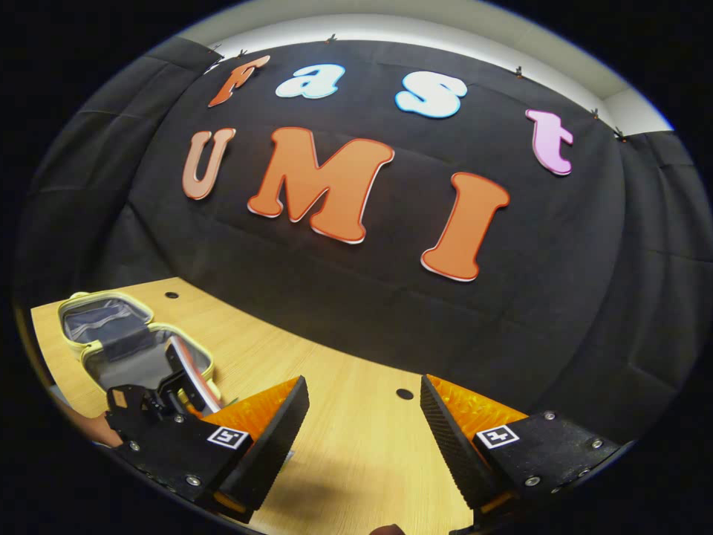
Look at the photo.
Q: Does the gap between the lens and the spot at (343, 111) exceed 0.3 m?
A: yes
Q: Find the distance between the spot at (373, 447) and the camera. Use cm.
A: 34.2 cm
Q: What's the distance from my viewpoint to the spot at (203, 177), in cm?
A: 62.8 cm
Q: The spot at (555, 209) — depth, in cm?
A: 47.2 cm
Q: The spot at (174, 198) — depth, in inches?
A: 26.5 in
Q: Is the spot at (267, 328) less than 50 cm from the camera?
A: no
